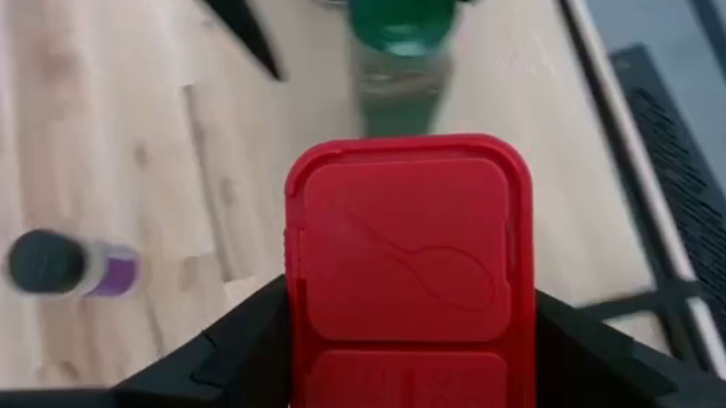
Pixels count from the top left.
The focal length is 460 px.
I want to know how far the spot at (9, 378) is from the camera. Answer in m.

0.395 m

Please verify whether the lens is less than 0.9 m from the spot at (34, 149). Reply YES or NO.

YES

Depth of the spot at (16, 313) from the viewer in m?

0.407 m

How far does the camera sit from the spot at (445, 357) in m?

0.083 m

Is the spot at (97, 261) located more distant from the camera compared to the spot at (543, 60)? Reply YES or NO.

YES

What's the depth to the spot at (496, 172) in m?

0.084 m

